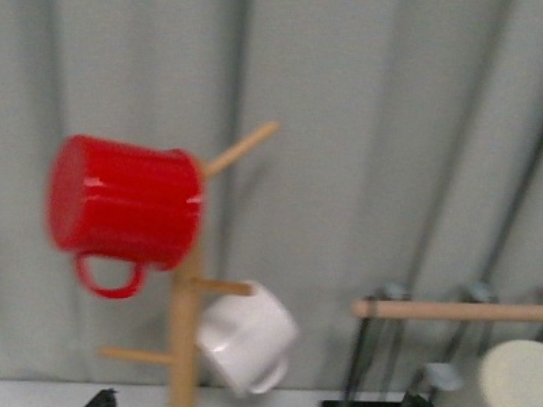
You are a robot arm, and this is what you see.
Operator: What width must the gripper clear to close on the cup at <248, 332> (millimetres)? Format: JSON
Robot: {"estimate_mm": 70}
